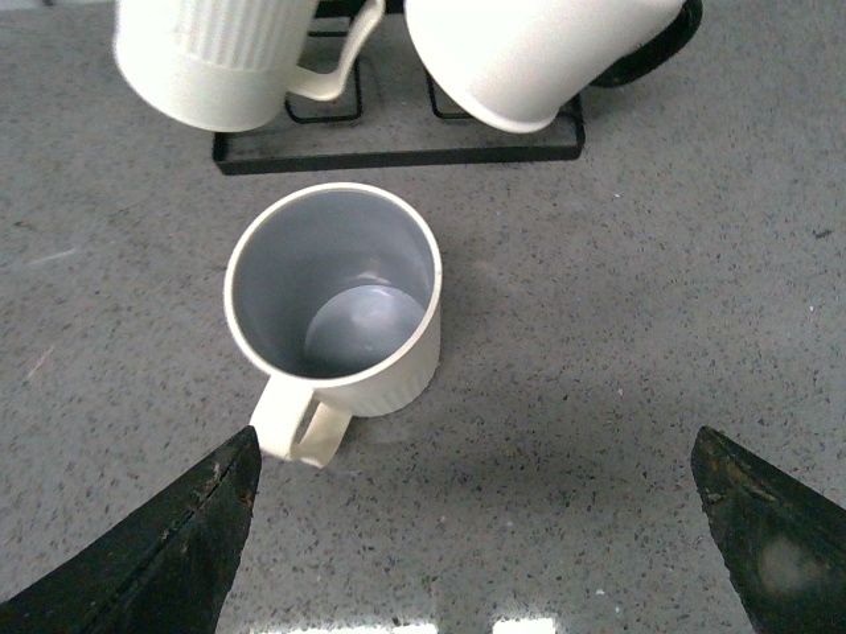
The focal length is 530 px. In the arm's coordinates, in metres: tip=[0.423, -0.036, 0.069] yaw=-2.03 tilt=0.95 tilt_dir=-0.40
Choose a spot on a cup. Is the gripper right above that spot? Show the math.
Cup: at (332, 297)
Going straight down, the gripper lands at: (464, 511)
Gap right in the picture: about -0.073 m
Gap up in the picture: about 0.112 m
Picture right, in the arm's axes = (cos(yaw), sin(yaw)) = (cos(-2.03), sin(-2.03)) = (-0.443, -0.896)
Picture up, in the arm's axes = (-sin(yaw), cos(yaw)) = (0.896, -0.443)
Move = gap right * picture right + gap up * picture up = -0.073 * (-0.443, -0.896) + 0.112 * (0.896, -0.443) = (0.133, 0.016) m
Target = tip + move = (0.423, -0.036) + (0.133, 0.016) = (0.556, -0.020) m
Distance to move = sqrt(0.133^2 + 0.016^2) = 0.134 m
Lined up (within 0.02 m)? 0.134 >= 0.02, so no
